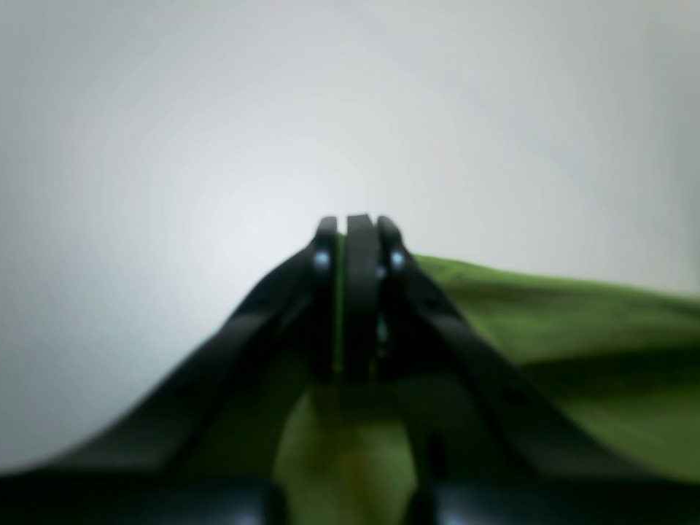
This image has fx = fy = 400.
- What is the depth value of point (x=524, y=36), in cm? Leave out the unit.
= 29
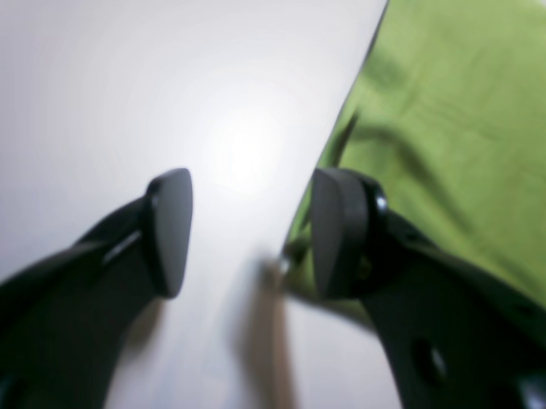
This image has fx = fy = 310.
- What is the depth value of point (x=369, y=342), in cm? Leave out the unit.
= 16
